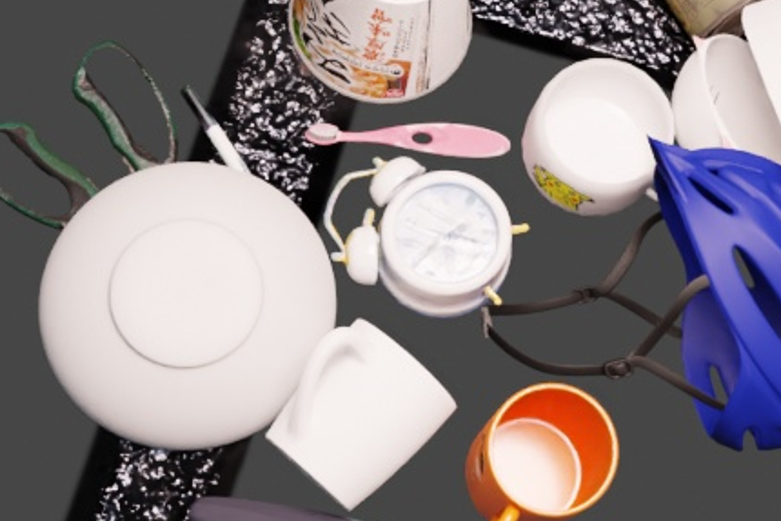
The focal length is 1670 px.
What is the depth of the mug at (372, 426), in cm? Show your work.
Endpoints: (409, 352), (302, 471)
Physical size ≈ 9.5 cm
Size in pixels = √((409 - 302)² + (471 - 352)²) = 160 px
Depth = focal length × physical size / size in pixels = 1670 × 9.5 / 160 = 99.2 cm
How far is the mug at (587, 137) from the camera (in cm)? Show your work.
Endpoints: (597, 57), (597, 216)
Physical size ≈ 10.5 cm
Size in pixels = 216 - 57 = 159 px
Depth = focal length × physical size / size in pixels = 1670 × 10.5 / 159 = 110.3 cm
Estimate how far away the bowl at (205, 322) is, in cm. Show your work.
Endpoints: (37, 306), (335, 306)
Physical size ≈ 17.8 cm
Size in pixels = 335 - 37 = 298 px
Depth = focal length × physical size / size in pixels = 1670 × 17.8 / 298 = 99.8 cm
